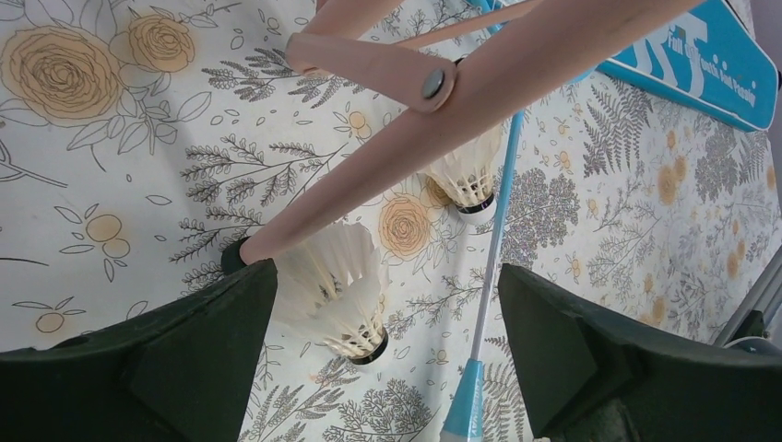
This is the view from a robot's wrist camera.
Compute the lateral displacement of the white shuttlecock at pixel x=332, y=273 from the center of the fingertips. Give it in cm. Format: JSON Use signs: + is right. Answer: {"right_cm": -2.6}
